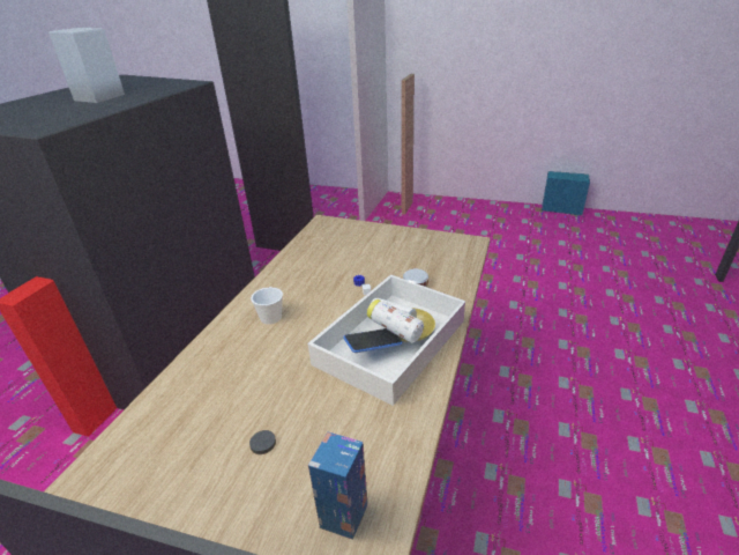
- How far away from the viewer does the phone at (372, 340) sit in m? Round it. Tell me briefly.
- 1.2 meters, roughly.
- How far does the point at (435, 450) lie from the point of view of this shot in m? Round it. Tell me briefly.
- 1.0 meters or so.
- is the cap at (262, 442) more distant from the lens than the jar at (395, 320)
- no
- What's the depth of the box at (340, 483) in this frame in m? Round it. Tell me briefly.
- Estimated at 0.8 meters.
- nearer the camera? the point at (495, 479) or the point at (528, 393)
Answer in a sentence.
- The nearer one is the point at (495, 479).
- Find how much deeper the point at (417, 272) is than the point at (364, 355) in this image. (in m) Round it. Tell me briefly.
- Roughly 0.3 meters.
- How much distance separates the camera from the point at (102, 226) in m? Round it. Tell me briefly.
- 1.7 meters from the camera.
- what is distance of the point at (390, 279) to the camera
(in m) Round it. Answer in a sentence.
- The point at (390, 279) sits about 1.5 meters away.
